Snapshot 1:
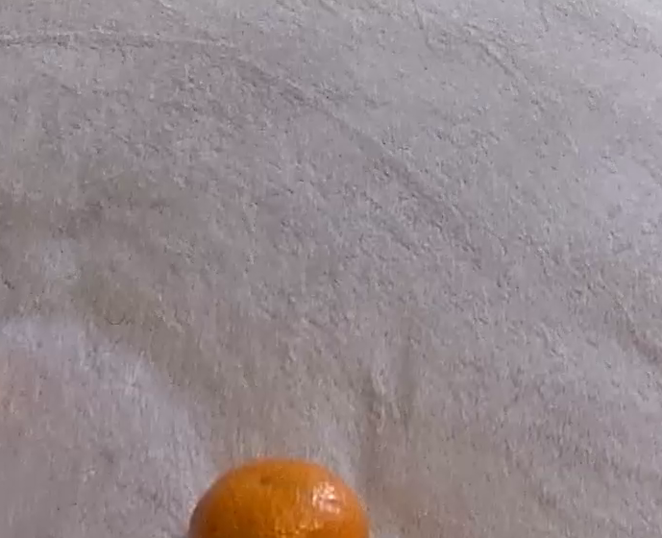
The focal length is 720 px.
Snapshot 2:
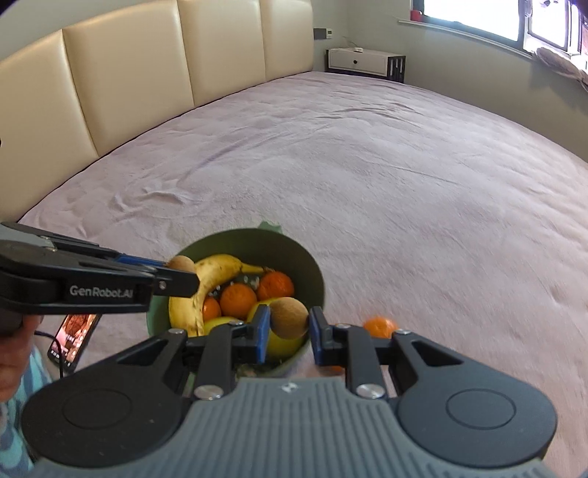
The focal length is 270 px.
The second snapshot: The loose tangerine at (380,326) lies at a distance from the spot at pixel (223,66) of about 1223 millimetres.
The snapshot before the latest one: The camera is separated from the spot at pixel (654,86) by 387 millimetres.
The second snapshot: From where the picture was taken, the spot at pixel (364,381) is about 62 millimetres away.
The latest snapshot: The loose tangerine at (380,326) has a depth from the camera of 283 millimetres.
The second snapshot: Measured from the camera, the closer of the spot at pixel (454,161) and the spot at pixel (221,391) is the spot at pixel (221,391).
